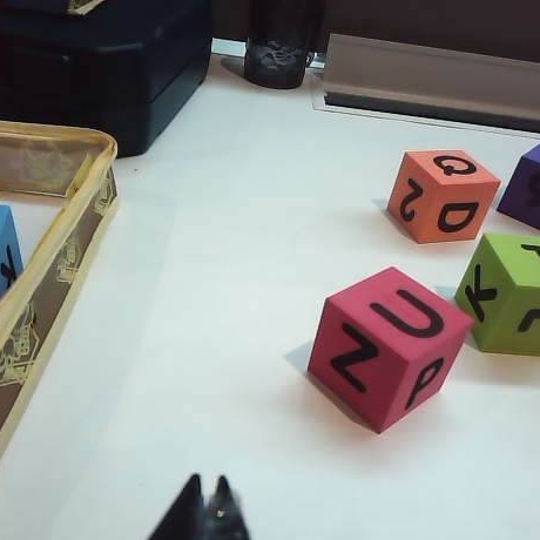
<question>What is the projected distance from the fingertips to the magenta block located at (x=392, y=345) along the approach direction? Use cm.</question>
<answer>about 12.4 cm</answer>
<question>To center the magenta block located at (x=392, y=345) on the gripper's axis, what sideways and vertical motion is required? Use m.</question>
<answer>right: 0.066 m and down: 0.056 m</answer>
